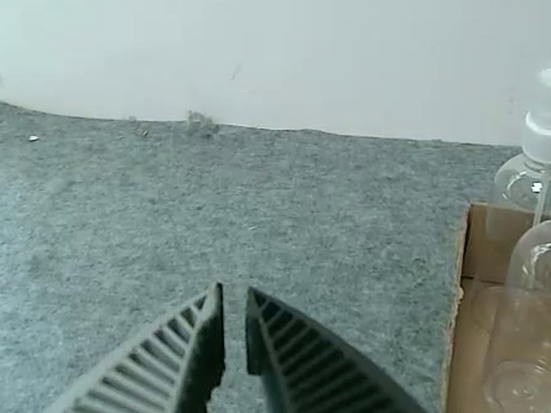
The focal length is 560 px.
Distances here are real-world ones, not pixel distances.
Euclidean point (290, 42)–point (291, 202) ... 7 inches
measured depth of point (17, 195) ... 18 inches
est. distance point (63, 183) to point (271, 42) ... 9 inches
range point (138, 3) to point (297, 333) ... 19 inches
nearer to lens (point (290, 42) / point (297, 333)) ... point (297, 333)
point (138, 3) z distance from camera ... 21 inches
point (63, 183) depth (from camera) ... 18 inches
point (291, 202) camera range ... 17 inches
